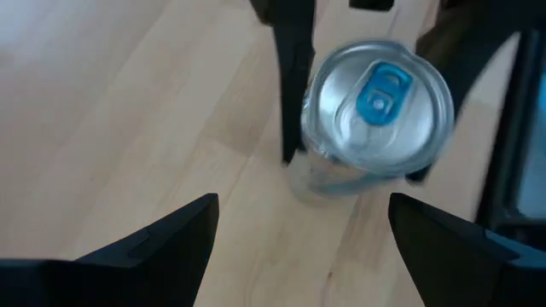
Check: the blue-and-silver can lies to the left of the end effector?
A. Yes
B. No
B
